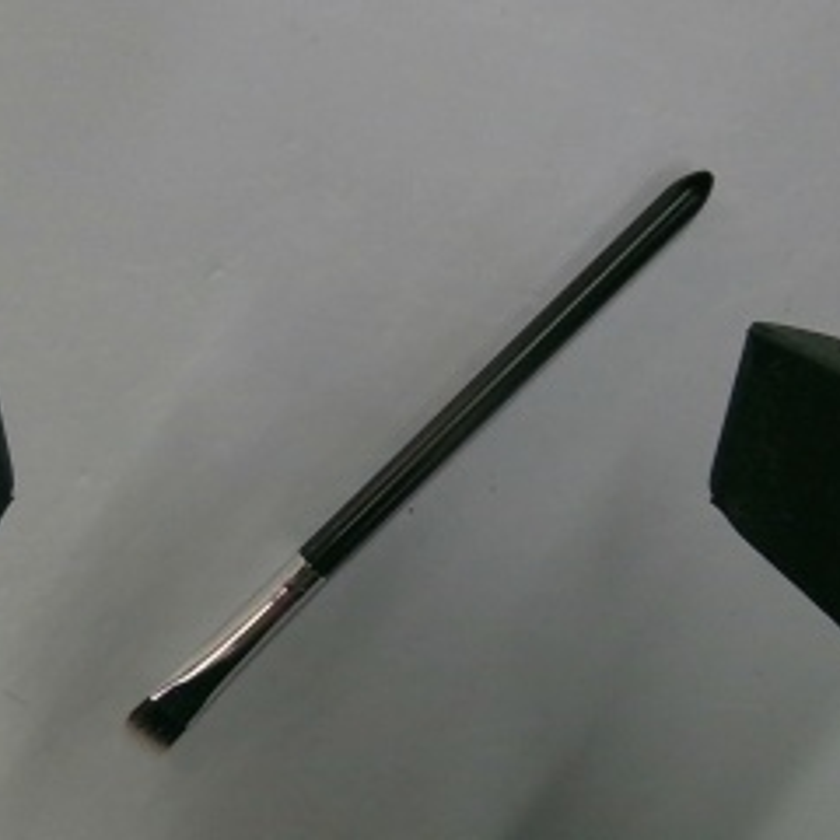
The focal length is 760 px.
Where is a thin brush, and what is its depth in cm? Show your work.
Location: (453, 428)
Endpoints: (146, 733), (708, 171)
Size in pixels = √((708 - 146)² + (733 - 171)²) = 795 px
Real size ≈ 15.0 cm
Distance from the camera = focal length · real size / size in pixels = 760 · 15.0 / 795 = 14.3 cm
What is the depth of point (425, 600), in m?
0.144
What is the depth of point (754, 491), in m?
0.090
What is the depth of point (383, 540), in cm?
14.4
